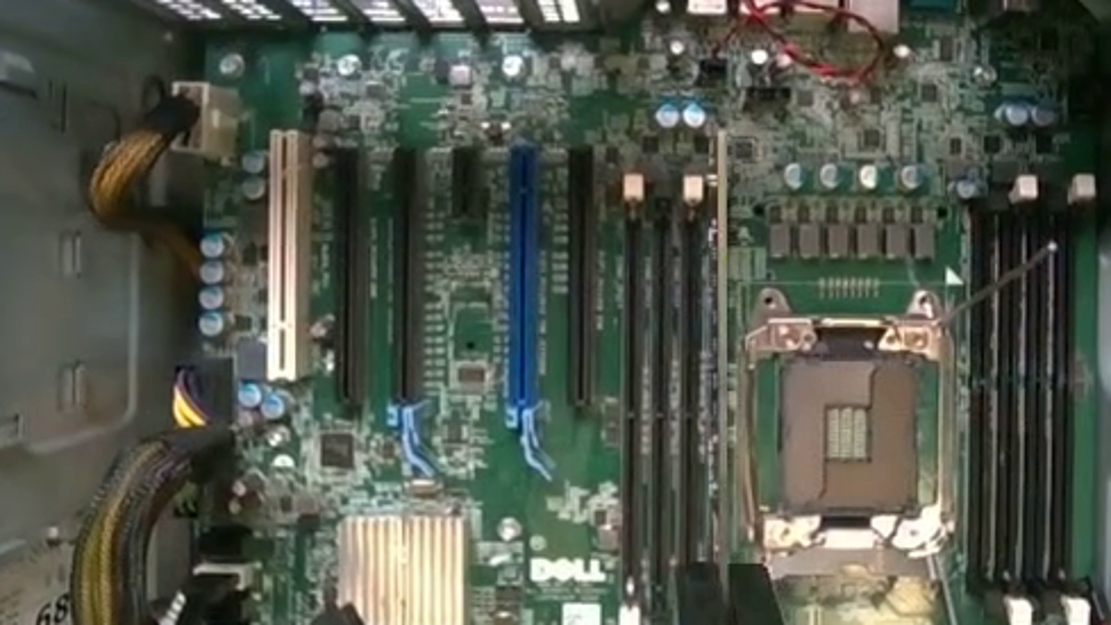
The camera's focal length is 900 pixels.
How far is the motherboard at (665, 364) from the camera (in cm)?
32.1
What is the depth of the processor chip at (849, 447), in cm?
32.7
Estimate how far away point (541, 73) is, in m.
0.322
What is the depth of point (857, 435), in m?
0.322
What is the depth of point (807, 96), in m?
0.323
